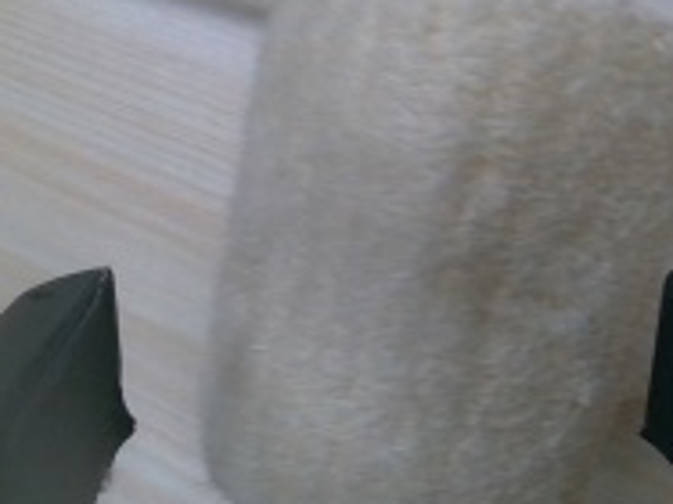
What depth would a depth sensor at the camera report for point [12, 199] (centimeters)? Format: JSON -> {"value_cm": 18.9}
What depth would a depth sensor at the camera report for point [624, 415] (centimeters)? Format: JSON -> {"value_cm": 14.4}
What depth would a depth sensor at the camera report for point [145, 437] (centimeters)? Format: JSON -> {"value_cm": 17.7}
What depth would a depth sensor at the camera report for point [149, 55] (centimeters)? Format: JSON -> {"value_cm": 17.7}
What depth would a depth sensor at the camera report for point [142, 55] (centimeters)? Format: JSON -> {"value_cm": 17.8}
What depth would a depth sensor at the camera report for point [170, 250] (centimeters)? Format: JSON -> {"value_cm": 17.5}
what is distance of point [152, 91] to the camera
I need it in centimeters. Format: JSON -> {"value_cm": 17.7}
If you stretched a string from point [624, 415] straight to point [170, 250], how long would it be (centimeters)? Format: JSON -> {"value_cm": 10.0}
